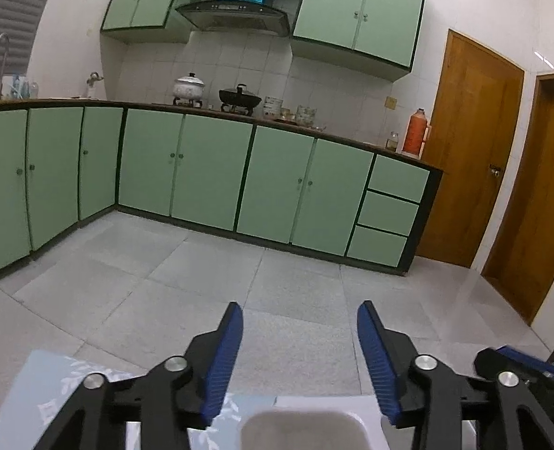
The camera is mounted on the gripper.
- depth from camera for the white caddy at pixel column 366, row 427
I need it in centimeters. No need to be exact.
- 13 cm.
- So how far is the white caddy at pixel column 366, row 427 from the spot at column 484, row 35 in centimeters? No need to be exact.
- 292 cm.
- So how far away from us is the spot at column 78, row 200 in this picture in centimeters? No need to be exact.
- 145 cm.
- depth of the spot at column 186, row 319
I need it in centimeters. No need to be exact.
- 107 cm.
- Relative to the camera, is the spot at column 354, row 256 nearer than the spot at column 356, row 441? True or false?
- False.
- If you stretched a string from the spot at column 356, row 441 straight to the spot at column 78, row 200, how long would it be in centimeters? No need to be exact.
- 184 cm.
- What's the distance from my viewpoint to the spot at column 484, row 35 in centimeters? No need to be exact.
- 163 cm.
